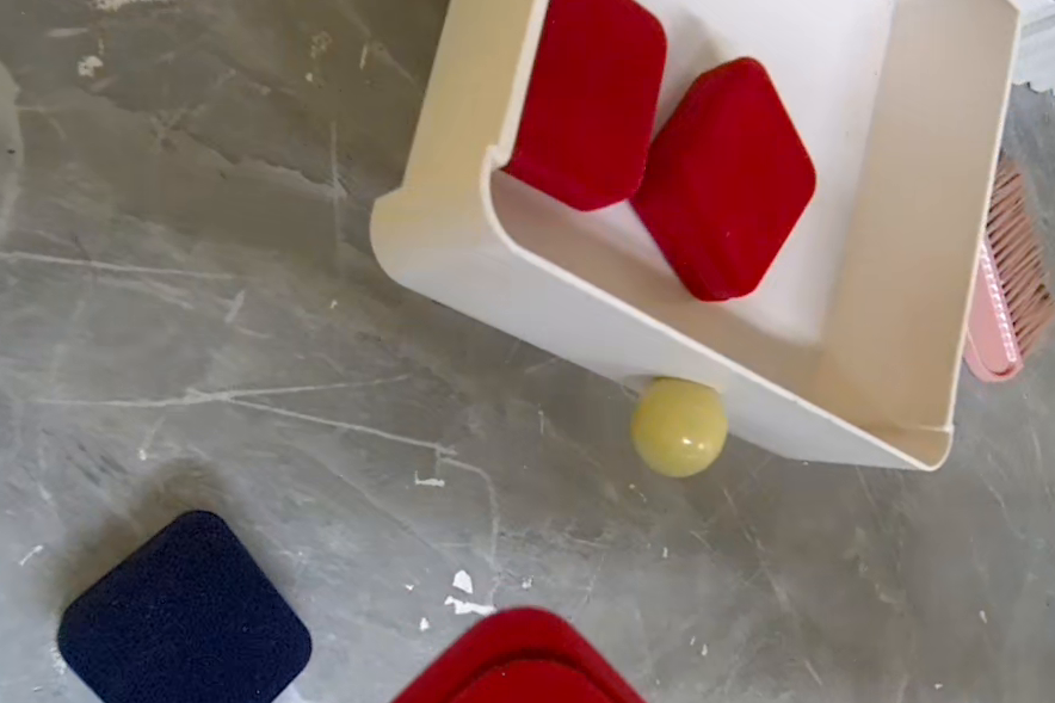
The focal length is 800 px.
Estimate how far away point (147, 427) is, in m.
0.247
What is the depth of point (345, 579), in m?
0.283
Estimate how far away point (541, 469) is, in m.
0.332
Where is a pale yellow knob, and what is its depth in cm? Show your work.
Position in the image: (680, 413)
Endpoints: (633, 419), (724, 438)
Apparent size = sqrt((724 - 633)**2 + (438 - 419)**2) = 93 px
Physical size ~ 2.7 cm
Distance = focal length * physical size / apparent size = 800 * 2.7 / 93 = 23.2 cm
